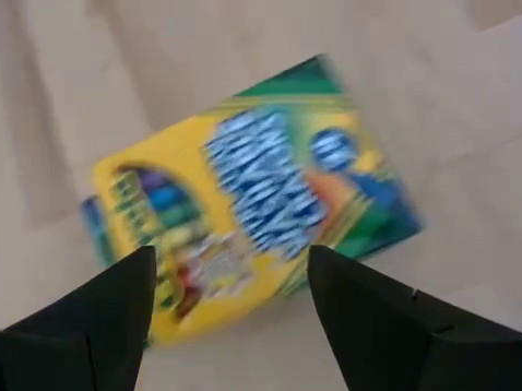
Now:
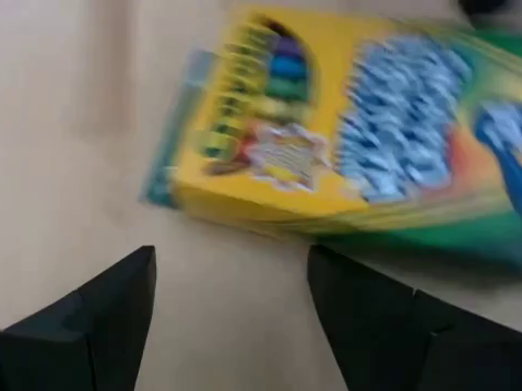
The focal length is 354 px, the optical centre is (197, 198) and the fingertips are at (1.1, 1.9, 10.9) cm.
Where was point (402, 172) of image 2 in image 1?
[302, 222]
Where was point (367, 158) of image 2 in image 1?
[274, 229]
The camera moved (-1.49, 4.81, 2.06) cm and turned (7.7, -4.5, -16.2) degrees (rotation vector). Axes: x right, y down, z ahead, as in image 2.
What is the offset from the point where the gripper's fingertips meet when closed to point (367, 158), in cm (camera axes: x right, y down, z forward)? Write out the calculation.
Same point in image 1: (274, 229)
Lens distortion: small
With the camera's turn undone = (274, 229) rotated by (-7.7, 4.5, 16.2) degrees = (286, 304)
Disparity in y = 304 - 158 = 146 px
Pixels from centre = 304 - 198 = 106 px
Depth = (focal length · move down - pixels from centre · move ahead) / disparity = (354 · 4.81 - 106 · 2.06) / 146 = (1702.74 - 218.36) / 146 = 1484.38 / 146 = 10.2 cm
Right of the camera = (x - centre x) · depth / focal length = (367 - 197) · 10.2 / 354 = 4.9 cm
Down from the camera = (y - centre y) · depth / focal length = (158 - 198) · 10.2 / 354 = -1.2 cm
Offset = (right, down, depth) - fingertips = (4.9, -1.2, 10.2) - (1.1, 1.9, 10.9) = (3.8, -3.1, -0.7) cm
Between the fingers? no
